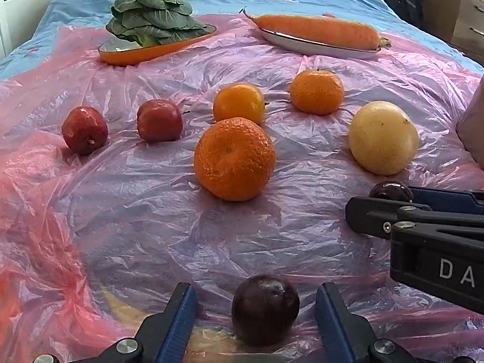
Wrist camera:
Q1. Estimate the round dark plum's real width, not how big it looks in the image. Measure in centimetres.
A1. 2.6 cm

